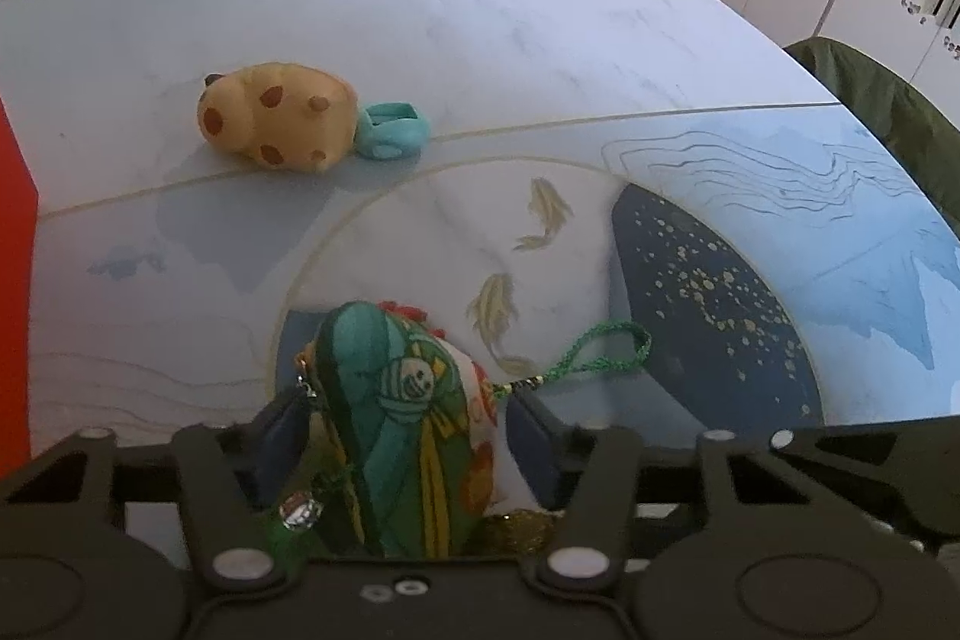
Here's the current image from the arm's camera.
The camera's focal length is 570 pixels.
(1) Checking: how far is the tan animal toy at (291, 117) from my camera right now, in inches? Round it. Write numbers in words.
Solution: nine inches
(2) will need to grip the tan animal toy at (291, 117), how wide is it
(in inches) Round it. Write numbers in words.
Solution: two inches
